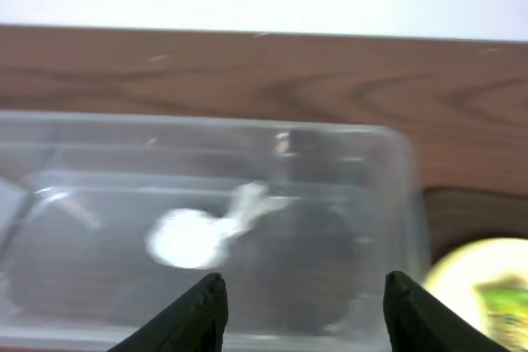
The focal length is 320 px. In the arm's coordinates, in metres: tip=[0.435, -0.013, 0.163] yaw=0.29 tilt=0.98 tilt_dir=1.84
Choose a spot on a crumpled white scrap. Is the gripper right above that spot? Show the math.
Crumpled white scrap: at (188, 238)
Going straight down, the gripper lands at: (293, 330)
Error right in the image ≈ -0.086 m
Error up in the image ≈ 0.065 m
Image right, in the arm's axes = (cos(yaw), sin(yaw)) = (cos(0.29), sin(0.29)) = (0.958, 0.286)
Image up, in the arm's axes = (-sin(yaw), cos(yaw)) = (-0.286, 0.958)
Move = error right * image right + error up * image up = -0.086 * (0.958, 0.286) + 0.065 * (-0.286, 0.958) = (-0.101, 0.038) m
Goal = tip + move = (0.435, -0.013) + (-0.101, 0.038) = (0.334, 0.025) m
Distance to move = sqrt((-0.101)^2 + 0.038^2) = 0.108 m
Lined up (within 0.02 m)? 0.108 >= 0.02, so no
